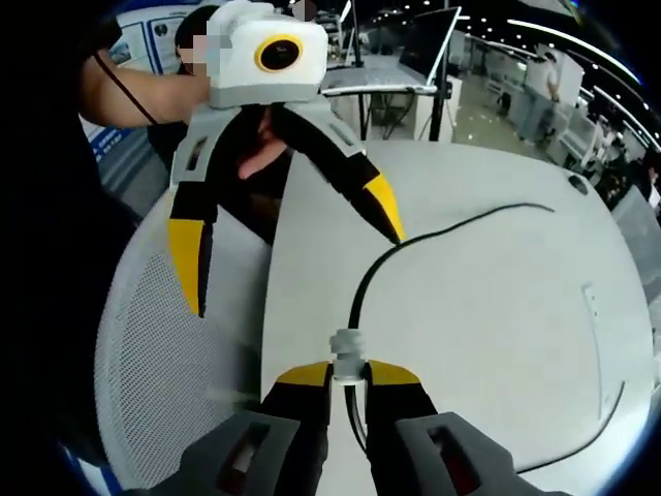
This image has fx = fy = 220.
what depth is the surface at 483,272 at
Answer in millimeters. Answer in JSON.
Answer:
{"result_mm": 273}
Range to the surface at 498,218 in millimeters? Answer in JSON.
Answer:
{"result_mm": 326}
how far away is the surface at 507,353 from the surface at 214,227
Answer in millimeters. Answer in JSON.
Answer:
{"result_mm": 437}
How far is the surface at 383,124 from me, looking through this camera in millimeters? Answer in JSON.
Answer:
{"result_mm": 2041}
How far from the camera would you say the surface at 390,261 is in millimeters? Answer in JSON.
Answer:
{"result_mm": 296}
